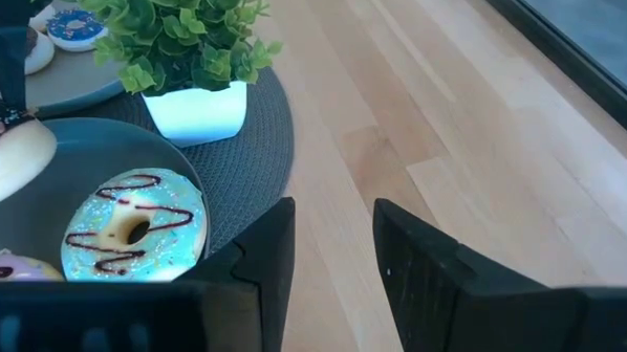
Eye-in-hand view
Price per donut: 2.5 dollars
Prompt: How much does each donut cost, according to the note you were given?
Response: Each donut costs 2.5 dollars.

Prompt: Lateral offset, tool tip to the white pot near 196,111?
Response: left 3.3 inches

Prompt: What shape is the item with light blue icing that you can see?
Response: A round ring with a hole

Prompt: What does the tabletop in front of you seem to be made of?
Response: It seems to be made of light-coloured wood.

Prompt: How far forward is the white pot near 196,111, measured from the fingertips along where the gripper points?
Response: 5.2 inches

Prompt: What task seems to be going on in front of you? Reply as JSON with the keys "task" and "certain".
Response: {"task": "handling or arranging donuts on plates", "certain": false}

